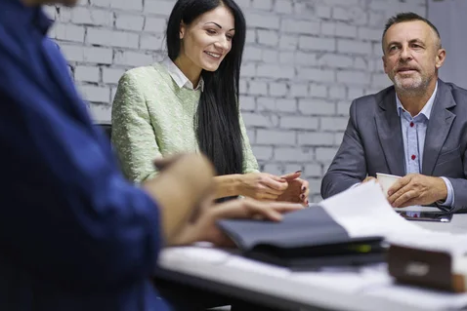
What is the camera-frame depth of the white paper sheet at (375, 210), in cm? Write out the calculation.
Edge pixels: (319, 203), (428, 232)
Physical span parallel to the image plane ≈ 23.0 cm
Span in pixels = sqrt((428 - 319)^2 + (232 - 203)^2) = 113 px
Focal length ≈ 730 px
Depth = focal length * physical span / span in pixels = 730 * 23.0 / 113 = 148.6 cm
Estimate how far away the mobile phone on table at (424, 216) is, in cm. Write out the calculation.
Edge pixels: (396, 211), (453, 214)
Physical span parallel to the image plane ≈ 16.2 cm
Span in pixels = sqrt((453 - 396)^2 + (214 - 211)^2) = 57 px
Depth = focal length * physical span / span in pixels = 730 * 16.2 / 57 = 207.5 cm
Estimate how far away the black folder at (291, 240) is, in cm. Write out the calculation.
Edge pixels: (237, 248), (382, 237)
Physical span parallel to the image plane ≈ 23.7 cm
Span in pixels = sqrt((382 - 237)^2 + (248 - 237)^2) = 145 px
Depth = focal length * physical span / span in pixels = 730 * 23.7 / 145 = 119.3 cm
